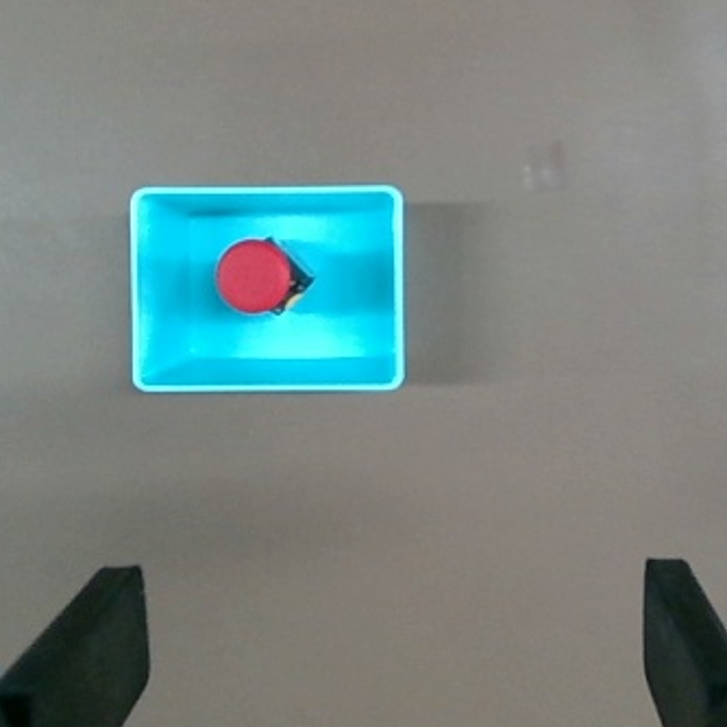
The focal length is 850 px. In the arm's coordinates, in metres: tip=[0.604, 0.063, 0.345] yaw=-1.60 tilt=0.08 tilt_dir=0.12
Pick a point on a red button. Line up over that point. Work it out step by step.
Red button: pixel (255, 270)
Where the gripper would land: (444, 358)
Error right in the picture ≈ -0.096 m
Error up in the picture ≈ 0.056 m
Picture right, in the arm's axes = (cos(yaw), sin(yaw)) = (cos(-1.60), sin(-1.60)) = (-0.029, -1.000)
Picture up, in the arm's axes = (-sin(yaw), cos(yaw)) = (1.000, -0.029)
Move = error right × picture right + error up × picture up = -0.096 × (-0.029, -1.000) + 0.056 × (1.000, -0.029) = (0.059, 0.094) m
New position = tip + move = (0.604, 0.063) + (0.059, 0.094) = (0.663, 0.157) m
Length of the move = √(0.059² + 0.094²) = 0.111 m
Lined up to begin with (within 0.02 m)? 0.111 ≥ 0.02, so no
